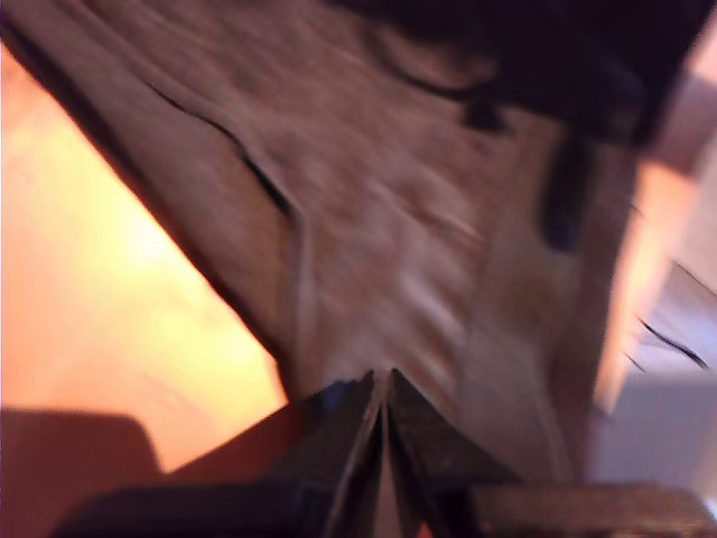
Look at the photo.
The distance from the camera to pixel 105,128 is fifteen centimetres.
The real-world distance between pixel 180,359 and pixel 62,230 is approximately five centimetres.
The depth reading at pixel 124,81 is sixteen centimetres.
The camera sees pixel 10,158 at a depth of fourteen centimetres.
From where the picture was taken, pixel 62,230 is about fourteen centimetres away.
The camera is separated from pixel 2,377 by fourteen centimetres.
